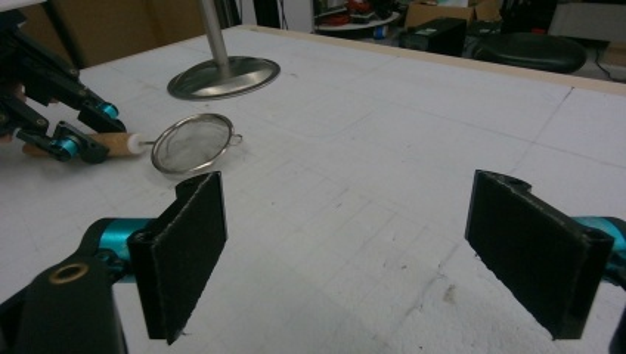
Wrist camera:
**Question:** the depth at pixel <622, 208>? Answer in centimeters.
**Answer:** 18.9

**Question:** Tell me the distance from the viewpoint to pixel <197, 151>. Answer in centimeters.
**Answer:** 27.6

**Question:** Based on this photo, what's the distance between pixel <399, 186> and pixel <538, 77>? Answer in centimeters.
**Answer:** 25.4

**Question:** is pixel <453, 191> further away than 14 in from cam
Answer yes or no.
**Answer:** No.

